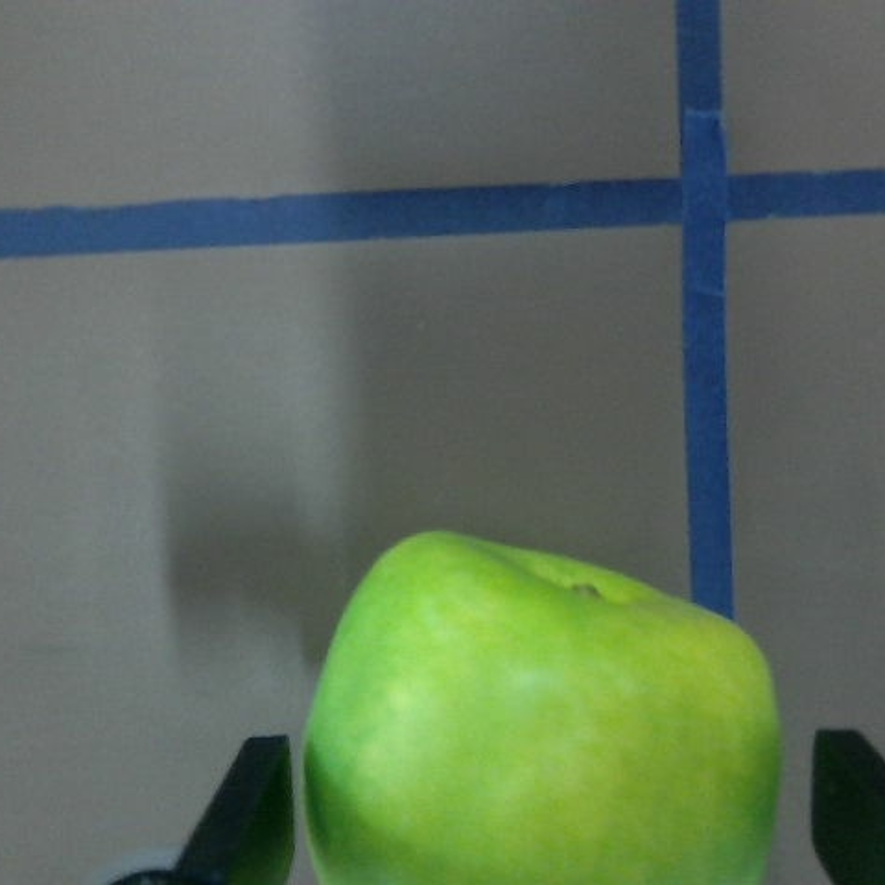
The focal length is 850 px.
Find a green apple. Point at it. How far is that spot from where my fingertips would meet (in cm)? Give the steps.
Where the fingertips would meet: pixel (547, 752), depth ≈ 16.0 cm
Green apple: pixel (535, 718), depth ≈ 14.4 cm
Forward = object depth - fingertip depth = 14.4 - 16.0 = -1.6 cm
Right of the fingertips ≈ -0.3 cm
Down from the fingertips ≈ -1.2 cm
Total distance = √(forward² + right² + down²) = √((-1.6)² + (-0.3)² + (-1.2)²) = 2.0 cm
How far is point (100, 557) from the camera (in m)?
0.186
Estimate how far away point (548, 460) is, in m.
0.193
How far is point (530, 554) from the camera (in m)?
0.188
